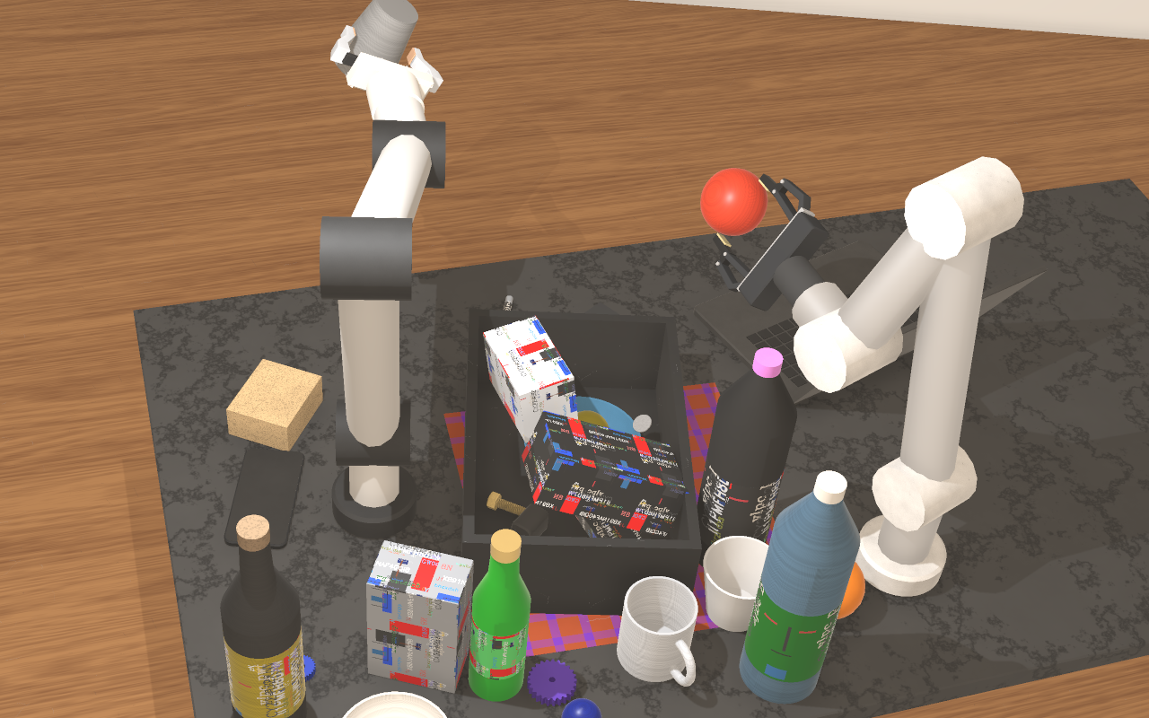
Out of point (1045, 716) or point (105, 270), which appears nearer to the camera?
point (1045, 716)

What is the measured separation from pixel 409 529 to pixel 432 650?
0.235 m

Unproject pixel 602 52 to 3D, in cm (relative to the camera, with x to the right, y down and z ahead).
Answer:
(7.4, -79.9, 407.8)

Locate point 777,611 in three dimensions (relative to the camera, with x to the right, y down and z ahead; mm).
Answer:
(210, 261, 1614)

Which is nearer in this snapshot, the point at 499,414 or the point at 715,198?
the point at 715,198

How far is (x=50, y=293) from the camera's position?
3237mm

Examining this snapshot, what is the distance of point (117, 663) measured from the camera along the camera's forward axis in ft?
8.497

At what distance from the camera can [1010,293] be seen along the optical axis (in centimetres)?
206.4

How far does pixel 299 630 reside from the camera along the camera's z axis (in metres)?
1.539

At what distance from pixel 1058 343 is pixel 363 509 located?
39.80 inches

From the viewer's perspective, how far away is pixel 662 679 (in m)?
1.714

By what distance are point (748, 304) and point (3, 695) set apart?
4.482 feet

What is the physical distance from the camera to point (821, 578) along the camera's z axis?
1.560 metres

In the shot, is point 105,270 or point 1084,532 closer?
point 1084,532

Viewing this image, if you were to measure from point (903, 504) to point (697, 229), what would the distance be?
6.159ft

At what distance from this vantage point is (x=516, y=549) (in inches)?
60.56

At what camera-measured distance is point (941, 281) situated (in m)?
1.583

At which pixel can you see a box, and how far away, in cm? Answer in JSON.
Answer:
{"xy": [529, 373], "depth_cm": 181.2}
